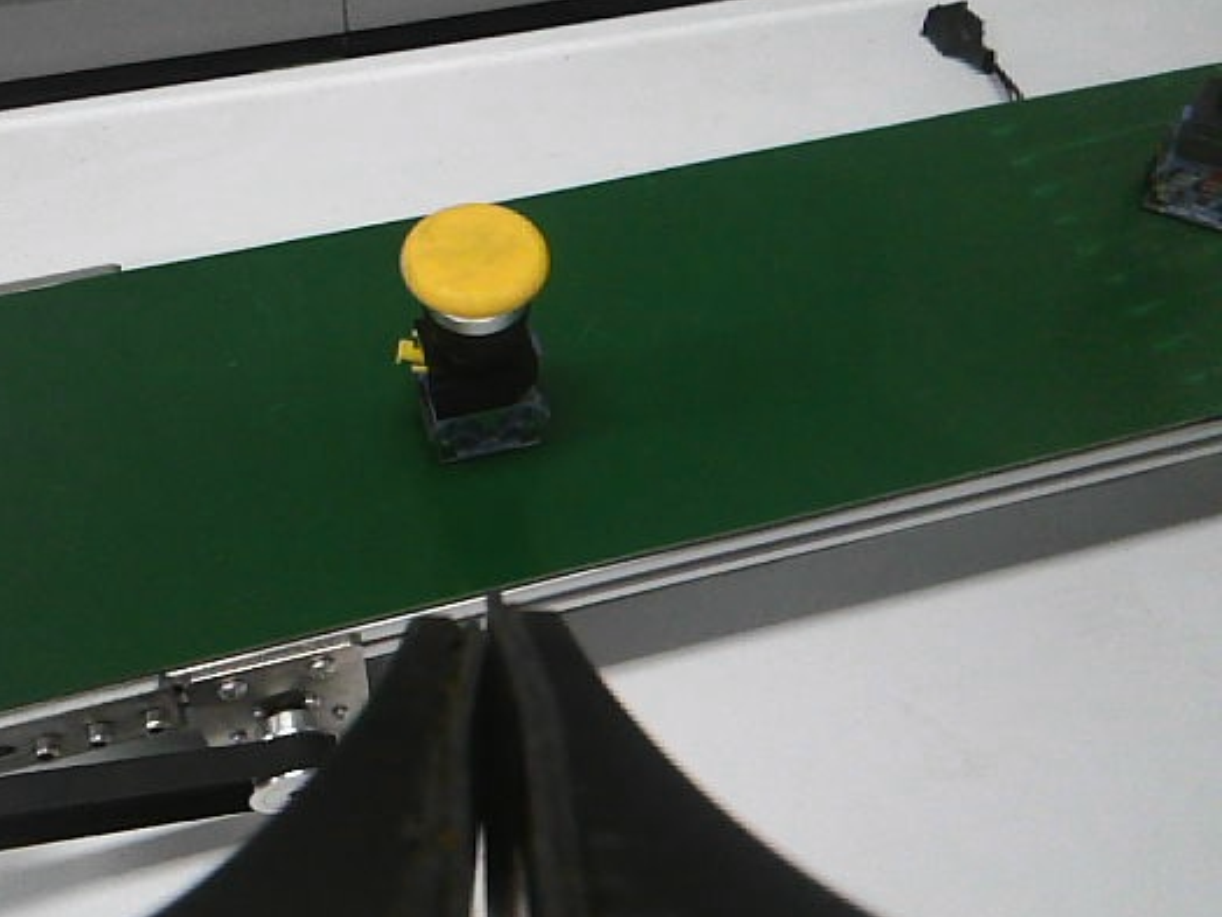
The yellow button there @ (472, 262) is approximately 0.037 metres in width.
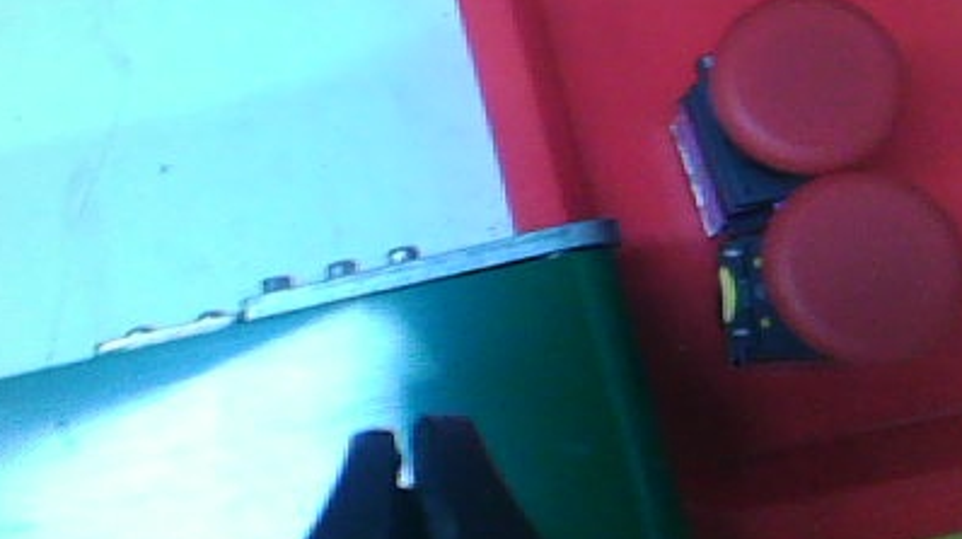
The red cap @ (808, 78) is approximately 0.037 metres in width.
